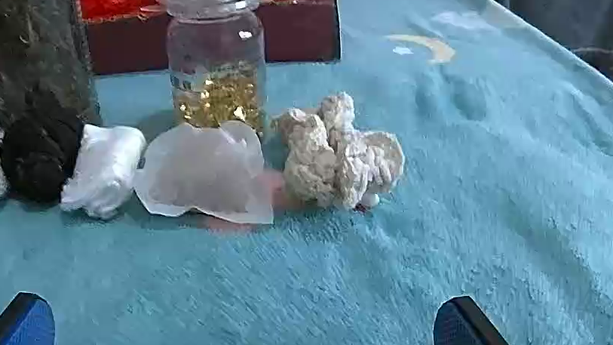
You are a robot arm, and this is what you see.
(1) To push the white fluffy wad located at <335, 164> away from the white pouch located at <209, 170>, should I put my hand on the right or left side of the white fluffy wad located at <335, 164>, as seen from the camera?
A) left
B) right
Solution: A
(2) Suppose a hand passes sideways just in front of the lens, blocking the white pouch located at <209, 170> later than the white fluffy wad located at <335, 164>. From which side, right or left, did it enter?
A) right
B) left
Solution: A
